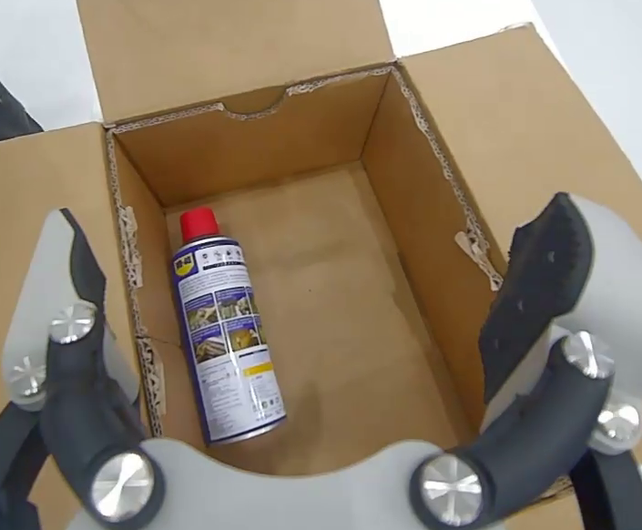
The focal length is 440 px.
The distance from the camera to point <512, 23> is 54.8 centimeters.
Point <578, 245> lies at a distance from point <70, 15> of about 154.7 centimeters.
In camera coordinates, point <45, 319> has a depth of 8.9 centimeters.
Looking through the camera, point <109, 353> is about 9.0 centimeters away.
